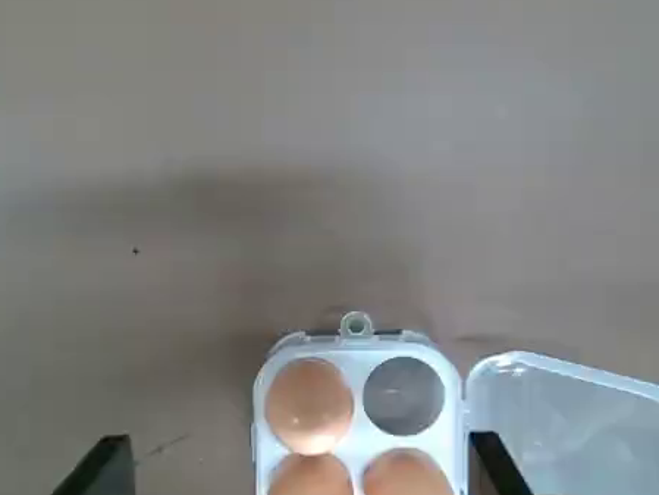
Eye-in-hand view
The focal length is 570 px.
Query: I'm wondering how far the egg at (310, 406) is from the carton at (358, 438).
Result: Approximately 42 mm.
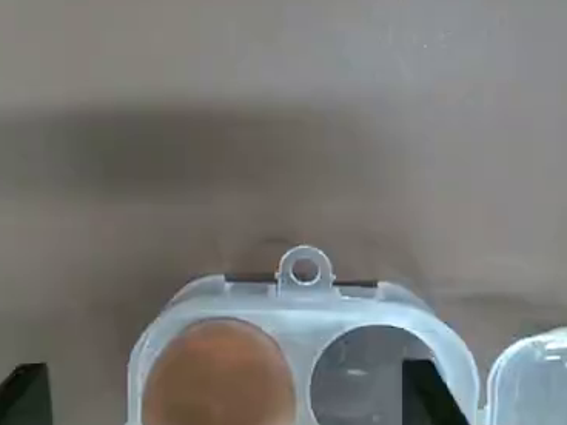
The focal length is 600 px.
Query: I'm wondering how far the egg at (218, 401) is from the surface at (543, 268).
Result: Approximately 118 mm.
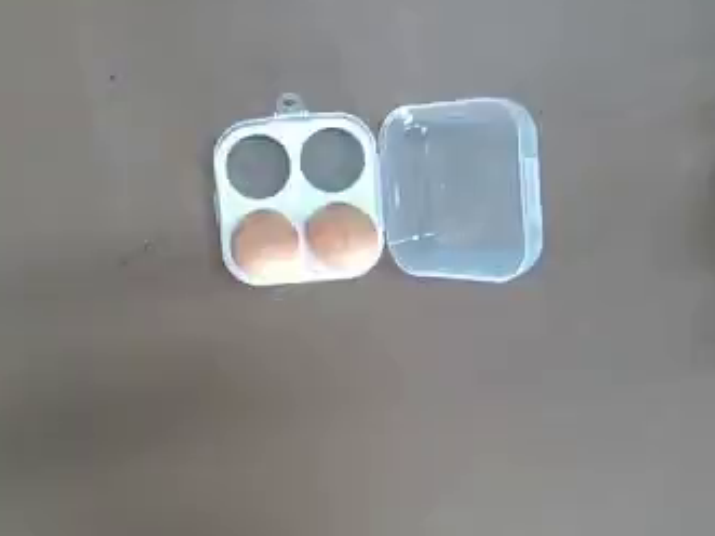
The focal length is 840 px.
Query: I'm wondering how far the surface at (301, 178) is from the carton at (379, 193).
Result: Approximately 50 mm.
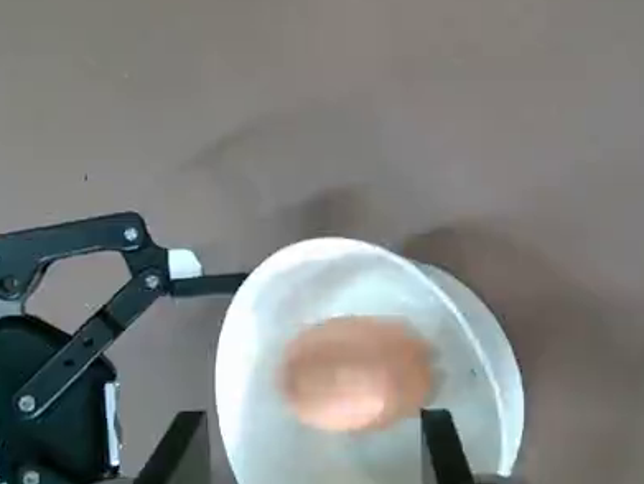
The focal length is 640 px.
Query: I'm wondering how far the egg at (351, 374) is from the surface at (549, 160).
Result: Approximately 98 mm.
